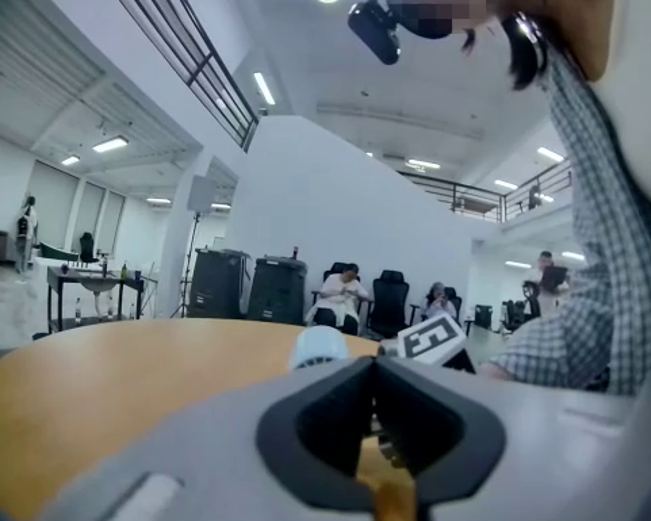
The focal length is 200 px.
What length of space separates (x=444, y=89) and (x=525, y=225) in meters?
3.281

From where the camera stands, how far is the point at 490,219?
158.63 inches

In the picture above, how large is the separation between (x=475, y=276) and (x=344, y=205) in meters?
4.194

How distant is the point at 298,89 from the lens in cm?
373.3

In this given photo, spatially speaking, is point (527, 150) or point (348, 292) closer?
point (348, 292)

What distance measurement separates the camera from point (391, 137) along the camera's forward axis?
16.761ft

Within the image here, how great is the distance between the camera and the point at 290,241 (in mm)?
2774

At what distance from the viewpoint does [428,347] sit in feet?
0.500

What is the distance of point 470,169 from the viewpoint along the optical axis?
16.138 feet

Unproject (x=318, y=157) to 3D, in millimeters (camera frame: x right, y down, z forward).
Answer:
(-131, -1502, 2818)

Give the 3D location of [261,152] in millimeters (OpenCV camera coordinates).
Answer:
(-1049, -1702, 3023)

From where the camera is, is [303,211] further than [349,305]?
Yes

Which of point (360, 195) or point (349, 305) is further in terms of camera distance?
point (360, 195)

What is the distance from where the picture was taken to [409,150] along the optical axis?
5.492 m

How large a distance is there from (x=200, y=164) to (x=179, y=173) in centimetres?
114.1

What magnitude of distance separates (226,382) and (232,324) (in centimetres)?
37.7

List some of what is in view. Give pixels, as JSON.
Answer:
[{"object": "fan", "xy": [320, 348]}]

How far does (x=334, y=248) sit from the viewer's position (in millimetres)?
2671
